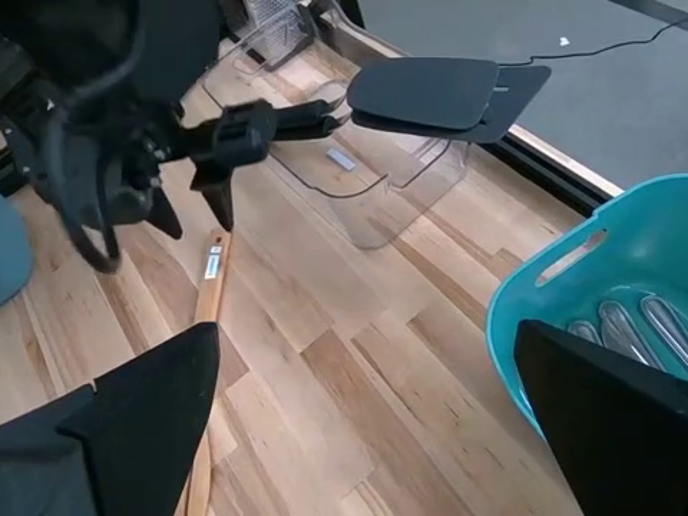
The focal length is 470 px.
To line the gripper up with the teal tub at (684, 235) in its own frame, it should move 23.3cm to the right and 4.2cm down.
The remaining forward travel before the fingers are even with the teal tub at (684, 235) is 20.7cm.
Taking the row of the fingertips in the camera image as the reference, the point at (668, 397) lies below it.
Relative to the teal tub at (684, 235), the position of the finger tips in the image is lower.
